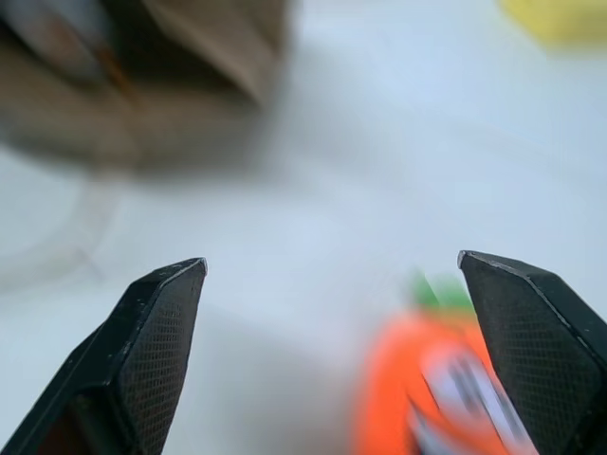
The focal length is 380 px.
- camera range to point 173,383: 7.7 cm
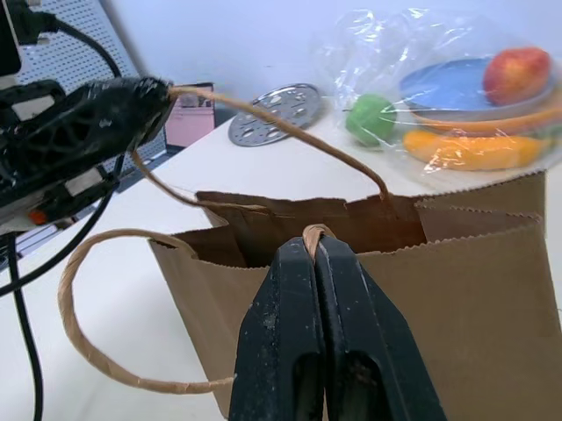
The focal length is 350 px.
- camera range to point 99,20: 102.7 cm
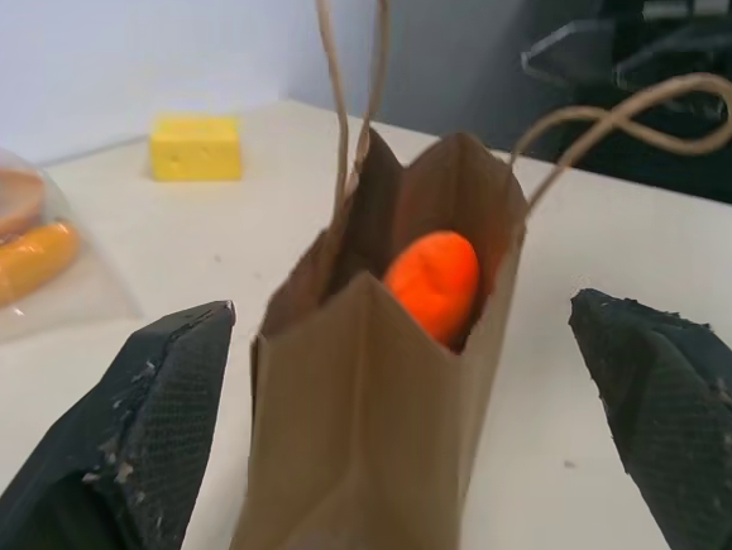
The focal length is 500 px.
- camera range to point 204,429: 8.3 cm
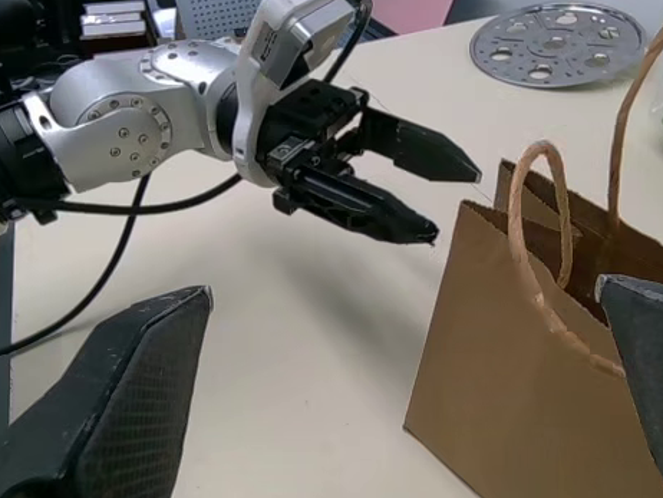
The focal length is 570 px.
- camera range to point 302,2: 24.3 cm
